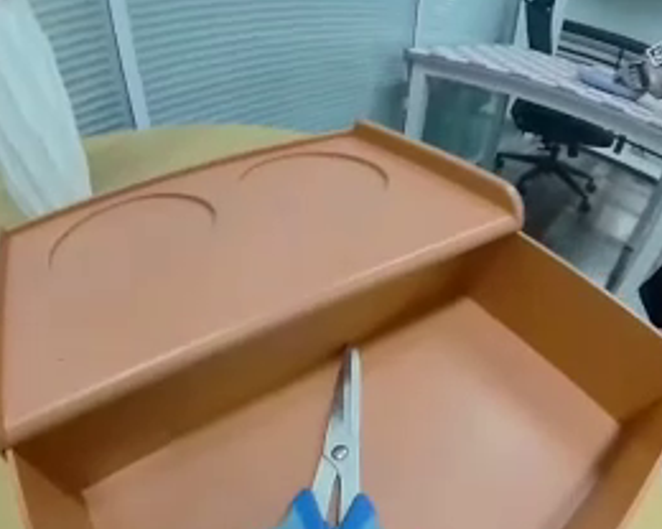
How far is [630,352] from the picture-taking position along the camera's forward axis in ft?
0.511

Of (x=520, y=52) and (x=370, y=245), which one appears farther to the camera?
(x=520, y=52)

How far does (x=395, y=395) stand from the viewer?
0.575 ft

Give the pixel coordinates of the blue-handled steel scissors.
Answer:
(327, 525)

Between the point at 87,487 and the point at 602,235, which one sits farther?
the point at 602,235

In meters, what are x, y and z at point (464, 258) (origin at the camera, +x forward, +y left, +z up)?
(0.206, -0.072, 0.005)

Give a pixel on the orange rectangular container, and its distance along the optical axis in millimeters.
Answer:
[497, 420], 166 millimeters

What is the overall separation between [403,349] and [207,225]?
0.118m

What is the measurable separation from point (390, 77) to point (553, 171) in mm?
1353

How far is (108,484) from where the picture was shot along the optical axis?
0.127m

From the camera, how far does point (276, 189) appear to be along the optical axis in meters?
0.216

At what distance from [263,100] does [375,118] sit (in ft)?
1.812

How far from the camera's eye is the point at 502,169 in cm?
241.7

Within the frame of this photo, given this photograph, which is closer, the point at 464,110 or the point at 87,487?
the point at 87,487

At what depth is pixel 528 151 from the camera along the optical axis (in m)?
2.373

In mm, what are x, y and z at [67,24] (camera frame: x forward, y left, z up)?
(606, 473, 482)

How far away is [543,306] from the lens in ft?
0.629

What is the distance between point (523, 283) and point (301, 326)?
0.126 meters

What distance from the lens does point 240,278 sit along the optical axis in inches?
6.01
